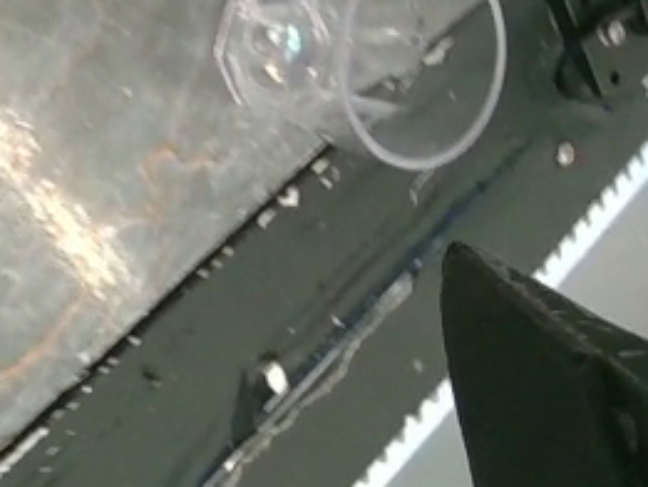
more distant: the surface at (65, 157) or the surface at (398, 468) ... the surface at (398, 468)
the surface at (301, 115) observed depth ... 34.1 cm
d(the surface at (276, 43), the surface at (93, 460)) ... 15.0 cm
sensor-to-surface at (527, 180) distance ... 42.0 cm
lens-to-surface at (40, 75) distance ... 27.6 cm
